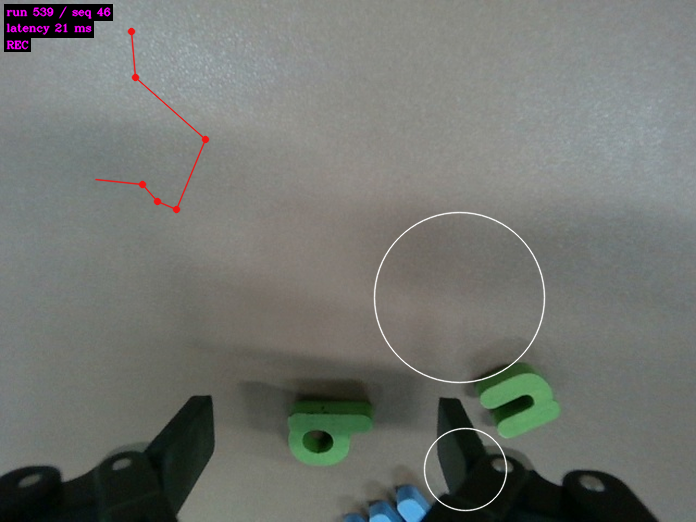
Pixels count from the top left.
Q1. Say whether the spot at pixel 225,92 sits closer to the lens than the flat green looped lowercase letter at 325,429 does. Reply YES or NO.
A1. YES

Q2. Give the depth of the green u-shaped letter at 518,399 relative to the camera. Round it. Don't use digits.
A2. Sixteen centimetres

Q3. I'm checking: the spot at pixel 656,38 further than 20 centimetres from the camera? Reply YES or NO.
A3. NO

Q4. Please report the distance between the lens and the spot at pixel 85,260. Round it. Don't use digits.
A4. Sixteen centimetres

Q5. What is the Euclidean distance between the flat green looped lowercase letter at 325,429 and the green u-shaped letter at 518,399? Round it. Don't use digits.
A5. Seven centimetres

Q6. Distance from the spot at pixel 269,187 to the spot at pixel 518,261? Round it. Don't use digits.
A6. Nine centimetres

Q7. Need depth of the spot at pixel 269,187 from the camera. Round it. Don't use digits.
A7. Fifteen centimetres

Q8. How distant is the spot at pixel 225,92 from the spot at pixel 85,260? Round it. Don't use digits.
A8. Eight centimetres

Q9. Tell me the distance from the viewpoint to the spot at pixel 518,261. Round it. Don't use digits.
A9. Fifteen centimetres

